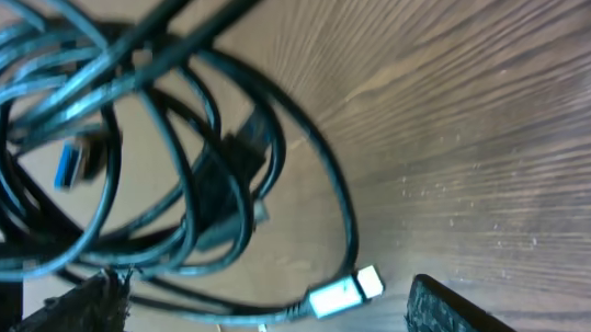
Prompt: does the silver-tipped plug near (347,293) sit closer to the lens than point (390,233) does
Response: yes

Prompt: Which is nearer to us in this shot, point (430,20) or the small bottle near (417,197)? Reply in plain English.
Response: I can't see the small bottle here.

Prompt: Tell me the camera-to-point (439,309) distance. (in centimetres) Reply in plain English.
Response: It's roughly 8.2 centimetres from the lens.

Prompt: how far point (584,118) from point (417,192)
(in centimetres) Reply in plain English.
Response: Around 12.1 centimetres.

